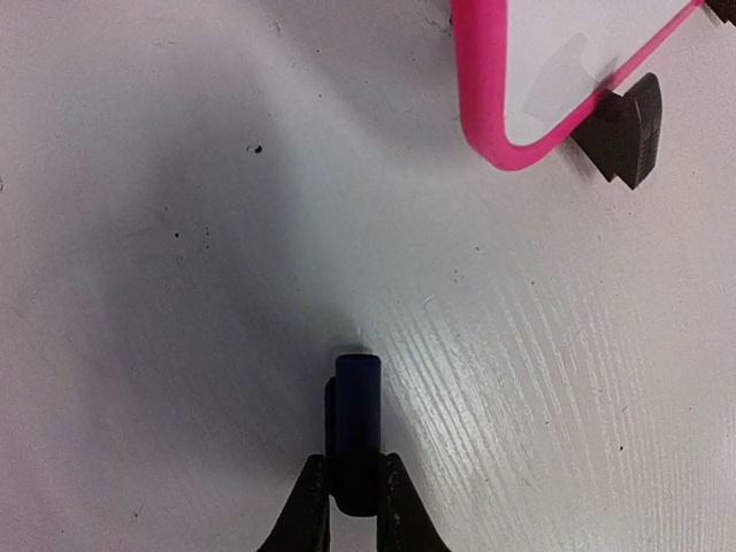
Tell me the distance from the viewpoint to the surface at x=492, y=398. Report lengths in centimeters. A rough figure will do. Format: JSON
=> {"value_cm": 10}
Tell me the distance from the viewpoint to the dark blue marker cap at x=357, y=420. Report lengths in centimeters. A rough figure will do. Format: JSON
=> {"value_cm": 9}
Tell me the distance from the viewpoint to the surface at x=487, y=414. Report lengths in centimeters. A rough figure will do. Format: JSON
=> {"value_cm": 10}
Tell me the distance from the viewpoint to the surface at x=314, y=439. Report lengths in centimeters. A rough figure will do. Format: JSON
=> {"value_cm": 10}
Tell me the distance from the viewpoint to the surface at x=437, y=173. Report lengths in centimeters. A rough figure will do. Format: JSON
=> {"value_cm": 10}
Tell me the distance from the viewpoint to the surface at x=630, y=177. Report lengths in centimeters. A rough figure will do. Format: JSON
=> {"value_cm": 9}
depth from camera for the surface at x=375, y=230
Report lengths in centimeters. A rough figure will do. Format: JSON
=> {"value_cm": 10}
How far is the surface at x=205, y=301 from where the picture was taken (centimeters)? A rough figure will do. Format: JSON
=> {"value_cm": 10}
